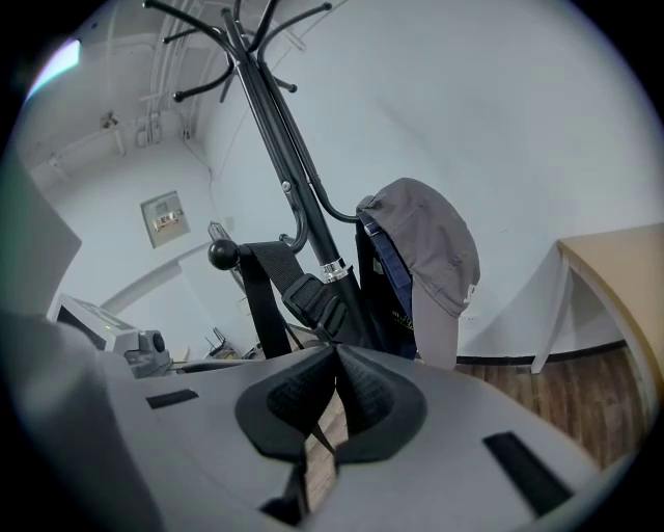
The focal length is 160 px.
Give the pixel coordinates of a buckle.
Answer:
(316, 301)

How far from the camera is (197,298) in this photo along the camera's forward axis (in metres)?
1.51

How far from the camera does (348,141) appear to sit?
60.6 centimetres

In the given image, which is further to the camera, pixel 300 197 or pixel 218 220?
pixel 218 220

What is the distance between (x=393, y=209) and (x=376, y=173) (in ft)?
1.88

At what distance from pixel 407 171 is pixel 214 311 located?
7.478ft

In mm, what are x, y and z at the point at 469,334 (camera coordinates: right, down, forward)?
(721, 353, 652)

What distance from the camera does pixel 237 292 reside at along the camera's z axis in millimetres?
1827

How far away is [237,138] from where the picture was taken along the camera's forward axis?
1006mm

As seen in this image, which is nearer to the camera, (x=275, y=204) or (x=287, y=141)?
(x=287, y=141)

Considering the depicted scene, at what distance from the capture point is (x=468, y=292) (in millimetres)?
166

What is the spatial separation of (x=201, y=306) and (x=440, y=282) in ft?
7.38

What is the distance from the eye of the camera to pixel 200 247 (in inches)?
60.66

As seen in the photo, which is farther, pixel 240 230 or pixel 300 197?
pixel 240 230

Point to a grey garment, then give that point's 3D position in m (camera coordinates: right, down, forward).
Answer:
(426, 249), at (0.106, -0.021, 0.166)

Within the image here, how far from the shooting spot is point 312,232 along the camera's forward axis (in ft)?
0.64

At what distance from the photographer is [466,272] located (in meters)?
0.16

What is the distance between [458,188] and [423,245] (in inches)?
20.99

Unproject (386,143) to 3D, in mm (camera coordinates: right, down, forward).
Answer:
(211, -509, 527)
